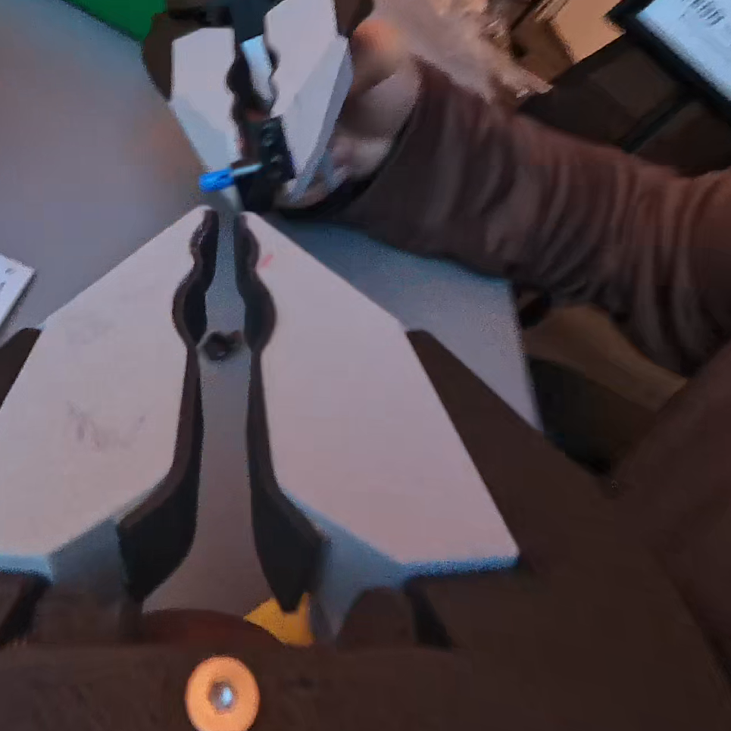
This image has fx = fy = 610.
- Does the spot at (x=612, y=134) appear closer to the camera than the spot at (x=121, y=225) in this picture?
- no
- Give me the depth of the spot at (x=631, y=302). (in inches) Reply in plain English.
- Around 16.6 in.
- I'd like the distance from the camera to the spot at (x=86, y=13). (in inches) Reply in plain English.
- Close to 12.5 in.
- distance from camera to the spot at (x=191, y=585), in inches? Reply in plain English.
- 7.1 in, roughly.
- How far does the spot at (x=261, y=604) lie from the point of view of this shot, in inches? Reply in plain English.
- Roughly 7.6 in.
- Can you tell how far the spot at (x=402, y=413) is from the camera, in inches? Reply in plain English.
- Roughly 3.4 in from the viewpoint.
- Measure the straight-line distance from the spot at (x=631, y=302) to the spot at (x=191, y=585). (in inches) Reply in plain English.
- Looks like 13.2 in.
